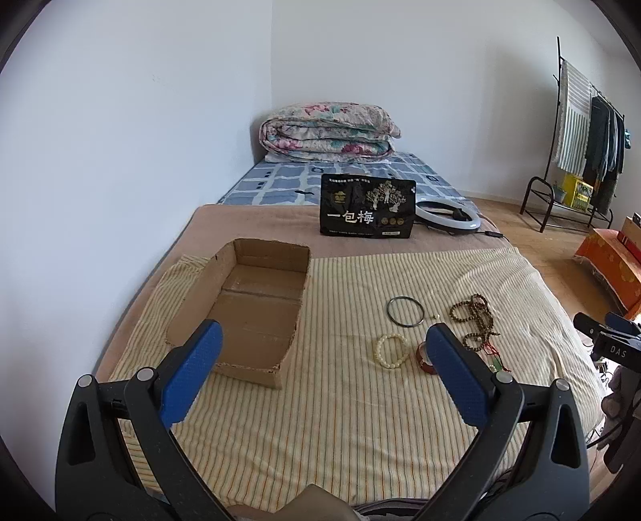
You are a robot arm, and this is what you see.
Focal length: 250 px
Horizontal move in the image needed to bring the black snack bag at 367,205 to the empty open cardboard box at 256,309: left.
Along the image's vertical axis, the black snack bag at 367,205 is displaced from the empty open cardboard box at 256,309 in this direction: up.
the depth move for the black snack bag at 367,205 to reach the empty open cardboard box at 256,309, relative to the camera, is closer
